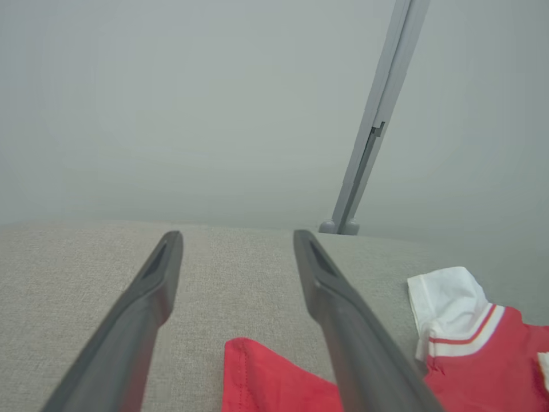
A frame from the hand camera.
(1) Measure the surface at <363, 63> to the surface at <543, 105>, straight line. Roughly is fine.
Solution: 465 millimetres.
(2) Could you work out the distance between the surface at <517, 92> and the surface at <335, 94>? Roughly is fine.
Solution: 430 millimetres.
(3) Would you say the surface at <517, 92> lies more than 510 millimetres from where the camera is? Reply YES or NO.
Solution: YES.
